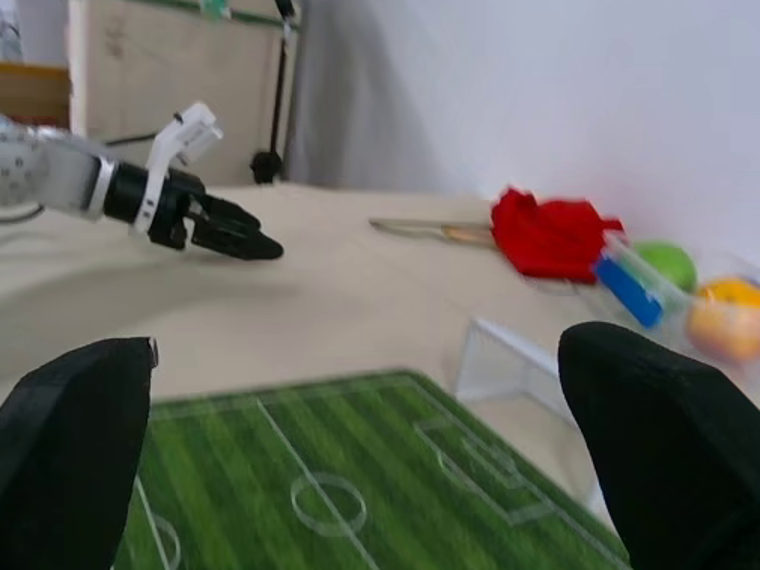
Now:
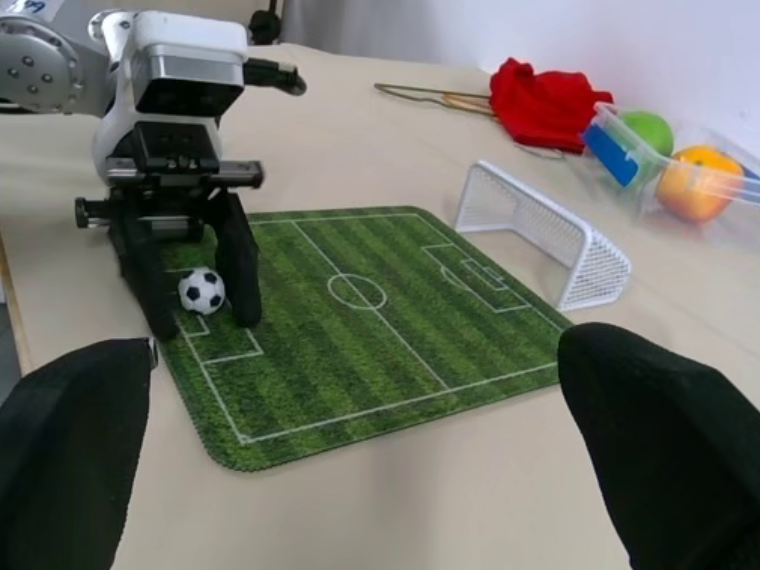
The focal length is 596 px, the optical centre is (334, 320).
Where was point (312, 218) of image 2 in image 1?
[283, 397]
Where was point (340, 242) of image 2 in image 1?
[315, 429]
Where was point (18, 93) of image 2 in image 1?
moved
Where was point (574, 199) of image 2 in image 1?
hidden
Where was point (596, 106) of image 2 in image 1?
[606, 235]
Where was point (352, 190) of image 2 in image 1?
[336, 352]
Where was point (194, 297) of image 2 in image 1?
hidden
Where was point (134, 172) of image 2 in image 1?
hidden
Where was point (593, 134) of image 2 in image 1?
[606, 268]
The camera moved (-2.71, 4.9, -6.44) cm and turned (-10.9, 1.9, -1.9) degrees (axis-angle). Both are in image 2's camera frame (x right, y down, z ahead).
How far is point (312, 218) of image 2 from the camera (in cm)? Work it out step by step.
Same point in image 1: (283, 397)
Lens distortion: small
With the camera's turn undone = (283, 397) rotated by (10.9, -1.9, 1.9) degrees = (263, 281)
Parallax in y = 281 - 218 = 63 px
Pixels from centre = 281 - 320 = -39 px
Depth = (focal length · move down - pixels from centre · move ahead) / parallax = (596 · 4.9 - (-39) · (-6.44)) / 63 = (2920.4 - 251.16) / 63 = 2669.24 / 63 = 42.4 cm
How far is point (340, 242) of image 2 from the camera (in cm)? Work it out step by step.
Same point in image 1: (315, 429)
Lens distortion: small
With the camera's turn undone = (315, 429) rotated by (10.9, -1.9, 1.9) degrees = (294, 314)
Parallax in y = 314 - 242 = 72 px
Pixels from centre = 314 - 320 = -6 px
Depth = (focal length · move down - pixels from centre · move ahead) / parallax = (596 · 4.9 - (-6) · (-6.44)) / 72 = (2920.4 - 38.64) / 72 = 2881.76 / 72 = 40.0 cm
